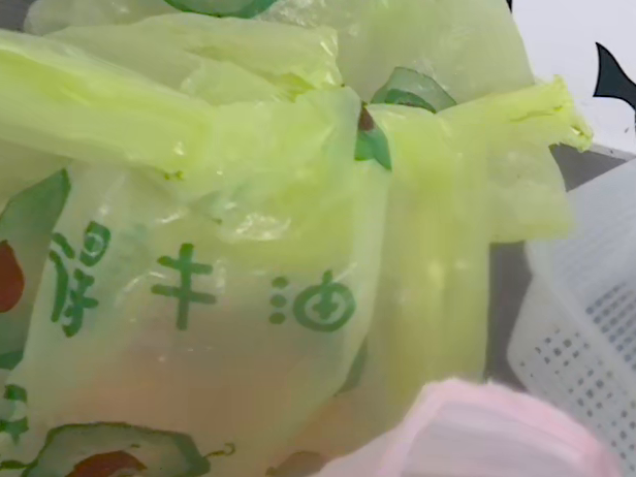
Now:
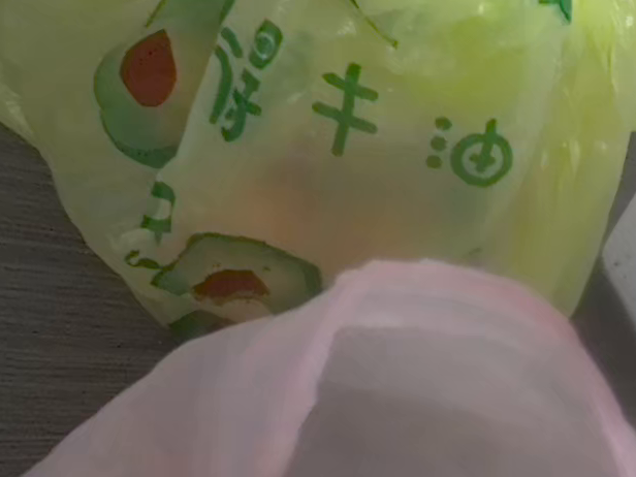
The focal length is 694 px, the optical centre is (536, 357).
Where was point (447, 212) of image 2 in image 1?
[300, 359]
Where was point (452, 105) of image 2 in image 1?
[288, 264]
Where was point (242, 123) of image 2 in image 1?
[80, 317]
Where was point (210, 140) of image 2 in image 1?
[53, 338]
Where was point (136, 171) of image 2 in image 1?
out of view
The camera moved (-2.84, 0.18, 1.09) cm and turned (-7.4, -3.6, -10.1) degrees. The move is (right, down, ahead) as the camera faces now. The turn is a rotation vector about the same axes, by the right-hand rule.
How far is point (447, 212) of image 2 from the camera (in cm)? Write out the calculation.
Match in image 1: (300, 359)
Lens distortion: small, but non-square pixels can throw off triangulation
Depth ≈ 20.1 cm
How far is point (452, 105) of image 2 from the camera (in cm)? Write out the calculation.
Match in image 1: (288, 264)
Lens distortion: small, but non-square pixels can throw off triangulation
Depth ≈ 18.3 cm
